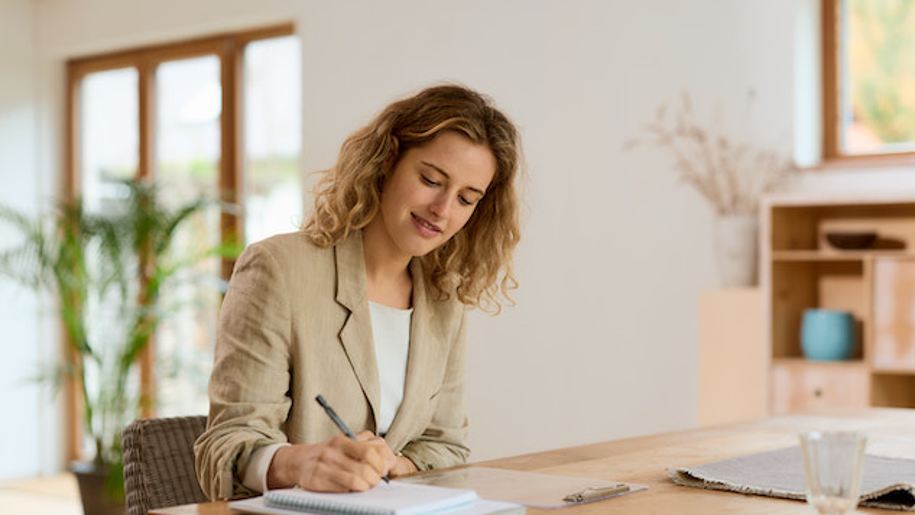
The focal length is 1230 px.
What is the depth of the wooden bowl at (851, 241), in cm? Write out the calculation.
Edges: (825, 238), (878, 237)
Actual span ≈ 18.5 cm
Apparent span = √((878 - 825)² + (238 - 237)²) = 53 px
Distance = focal length × actual span / apparent span = 1230 × 18.5 / 53 = 429.3 cm
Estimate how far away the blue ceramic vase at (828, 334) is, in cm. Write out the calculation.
Edges: (800, 334), (857, 334)
Actual span ≈ 20.2 cm
Apparent span = 857 - 800 = 57 px
Distance = focal length × actual span / apparent span = 1230 × 20.2 / 57 = 435.9 cm
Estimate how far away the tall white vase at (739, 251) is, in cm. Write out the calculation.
Edges: (736, 214), (736, 287)
Actual span ≈ 27.6 cm
Apparent span = 287 - 214 = 73 px
Distance = focal length × actual span / apparent span = 1230 × 27.6 / 73 = 465.0 cm
